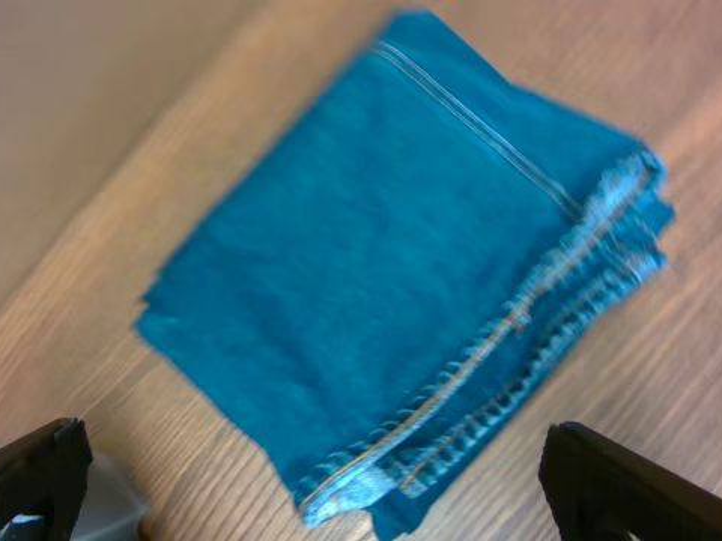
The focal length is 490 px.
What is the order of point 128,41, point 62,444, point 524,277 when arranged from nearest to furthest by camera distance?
point 62,444
point 524,277
point 128,41

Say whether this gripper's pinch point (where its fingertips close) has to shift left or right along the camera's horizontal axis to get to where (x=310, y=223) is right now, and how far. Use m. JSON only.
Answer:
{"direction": "left", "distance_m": 0.027}

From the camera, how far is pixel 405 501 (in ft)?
1.007

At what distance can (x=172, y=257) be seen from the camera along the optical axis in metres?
0.355

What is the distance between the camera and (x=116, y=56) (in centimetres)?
40.7

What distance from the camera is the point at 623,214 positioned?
0.322 metres

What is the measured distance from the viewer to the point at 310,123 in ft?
1.172

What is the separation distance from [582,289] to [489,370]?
0.077 m

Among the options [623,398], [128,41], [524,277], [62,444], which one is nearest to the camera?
[62,444]

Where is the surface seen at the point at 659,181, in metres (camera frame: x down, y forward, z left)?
(-0.058, 0.331, -0.191)

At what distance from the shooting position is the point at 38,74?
0.362 m

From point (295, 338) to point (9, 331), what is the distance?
317 mm

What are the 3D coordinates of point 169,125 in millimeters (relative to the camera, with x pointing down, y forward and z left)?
(-143, 463, 189)

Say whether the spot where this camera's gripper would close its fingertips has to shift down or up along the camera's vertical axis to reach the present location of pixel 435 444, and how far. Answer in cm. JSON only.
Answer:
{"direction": "down", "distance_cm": 6.8}

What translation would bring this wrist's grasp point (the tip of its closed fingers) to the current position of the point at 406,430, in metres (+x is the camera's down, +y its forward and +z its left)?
(0.061, 0.200, -0.036)

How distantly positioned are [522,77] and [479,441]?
0.282m

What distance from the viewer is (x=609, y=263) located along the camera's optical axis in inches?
12.45

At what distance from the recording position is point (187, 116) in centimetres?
46.1

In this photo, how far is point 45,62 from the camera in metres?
0.362

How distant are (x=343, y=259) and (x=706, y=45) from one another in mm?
310

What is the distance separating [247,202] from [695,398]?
0.323 meters

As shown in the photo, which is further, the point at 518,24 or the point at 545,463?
the point at 518,24

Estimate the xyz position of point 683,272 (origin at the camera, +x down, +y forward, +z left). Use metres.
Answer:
(0.001, 0.345, -0.214)

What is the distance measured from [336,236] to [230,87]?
221 mm

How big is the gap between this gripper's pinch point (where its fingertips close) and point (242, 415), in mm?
240

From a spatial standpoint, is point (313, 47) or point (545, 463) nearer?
point (545, 463)

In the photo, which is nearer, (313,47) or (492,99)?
(492,99)
